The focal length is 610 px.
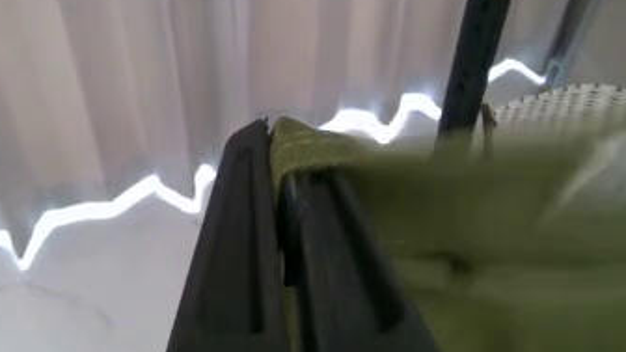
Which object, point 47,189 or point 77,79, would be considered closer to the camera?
point 77,79

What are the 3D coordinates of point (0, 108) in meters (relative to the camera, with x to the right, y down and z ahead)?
(-0.628, -0.135, 1.147)

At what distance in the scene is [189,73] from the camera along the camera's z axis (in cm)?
131.4

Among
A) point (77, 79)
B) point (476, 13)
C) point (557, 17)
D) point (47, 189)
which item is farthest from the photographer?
point (557, 17)

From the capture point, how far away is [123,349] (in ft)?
3.80

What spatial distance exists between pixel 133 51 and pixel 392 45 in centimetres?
68.8

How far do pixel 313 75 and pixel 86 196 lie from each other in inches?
25.33

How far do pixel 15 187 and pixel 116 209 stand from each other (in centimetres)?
25.4

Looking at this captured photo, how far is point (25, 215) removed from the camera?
50.49 inches

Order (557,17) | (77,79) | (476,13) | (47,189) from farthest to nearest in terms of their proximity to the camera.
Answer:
1. (557,17)
2. (47,189)
3. (77,79)
4. (476,13)

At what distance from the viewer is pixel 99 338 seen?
3.840ft

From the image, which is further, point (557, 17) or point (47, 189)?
point (557, 17)

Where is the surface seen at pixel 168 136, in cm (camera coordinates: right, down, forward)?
(-33.5, -9.0, 137.9)

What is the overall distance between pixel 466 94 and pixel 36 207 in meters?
0.99

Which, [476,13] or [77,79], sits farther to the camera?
[77,79]

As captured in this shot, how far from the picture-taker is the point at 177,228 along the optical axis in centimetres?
140.0

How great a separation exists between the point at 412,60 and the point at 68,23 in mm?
940

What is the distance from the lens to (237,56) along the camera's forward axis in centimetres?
132.7

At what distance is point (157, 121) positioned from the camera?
135.7 centimetres

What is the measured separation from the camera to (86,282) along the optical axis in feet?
4.15

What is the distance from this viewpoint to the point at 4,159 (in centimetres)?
119.5

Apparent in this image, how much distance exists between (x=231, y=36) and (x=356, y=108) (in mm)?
532

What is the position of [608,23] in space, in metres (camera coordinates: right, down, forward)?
(0.709, -0.373, 1.579)
